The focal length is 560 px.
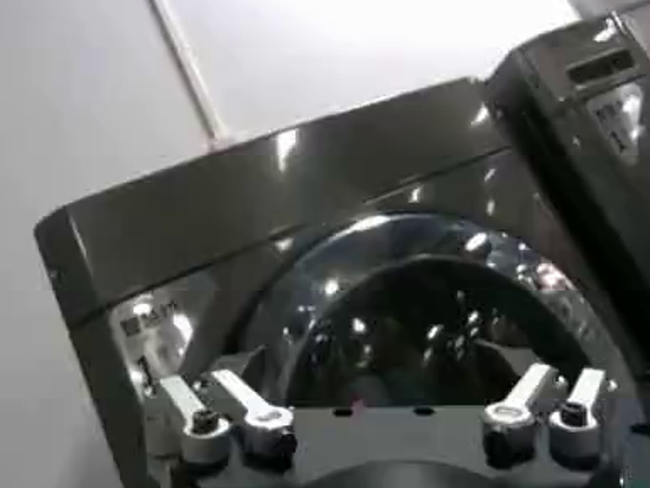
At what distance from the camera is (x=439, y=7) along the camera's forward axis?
2.024m

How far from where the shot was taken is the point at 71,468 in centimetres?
130.6

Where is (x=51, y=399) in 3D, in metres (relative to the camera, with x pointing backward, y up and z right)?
(-1.341, -0.363, -0.640)

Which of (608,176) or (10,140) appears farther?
(10,140)

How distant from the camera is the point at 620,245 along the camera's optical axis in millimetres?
827

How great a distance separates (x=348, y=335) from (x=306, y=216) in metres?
0.153

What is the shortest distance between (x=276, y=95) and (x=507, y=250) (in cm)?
121.9

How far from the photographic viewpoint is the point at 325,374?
62.9cm

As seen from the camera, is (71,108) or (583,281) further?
(71,108)

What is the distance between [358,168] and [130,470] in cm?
44.1

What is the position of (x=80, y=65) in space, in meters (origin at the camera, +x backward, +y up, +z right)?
(-1.628, 0.523, -0.713)

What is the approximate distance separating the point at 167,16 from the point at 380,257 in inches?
55.92

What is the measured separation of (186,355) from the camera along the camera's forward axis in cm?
61.0

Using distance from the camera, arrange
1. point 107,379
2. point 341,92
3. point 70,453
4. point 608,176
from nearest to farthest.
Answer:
1. point 107,379
2. point 608,176
3. point 70,453
4. point 341,92

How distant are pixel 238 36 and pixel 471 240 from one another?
1.360 m

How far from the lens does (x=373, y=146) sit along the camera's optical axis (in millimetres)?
759

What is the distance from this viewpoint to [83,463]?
131.4 centimetres

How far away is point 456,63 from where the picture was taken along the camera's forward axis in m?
1.957

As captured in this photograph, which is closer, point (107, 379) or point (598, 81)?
point (107, 379)

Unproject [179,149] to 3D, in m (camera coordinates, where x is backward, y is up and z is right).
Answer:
(-1.617, 0.275, -0.417)

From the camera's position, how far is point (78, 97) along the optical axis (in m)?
1.598

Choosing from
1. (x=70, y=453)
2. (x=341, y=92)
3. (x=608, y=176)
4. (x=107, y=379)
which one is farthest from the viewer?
(x=341, y=92)

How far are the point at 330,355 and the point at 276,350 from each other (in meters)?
0.067
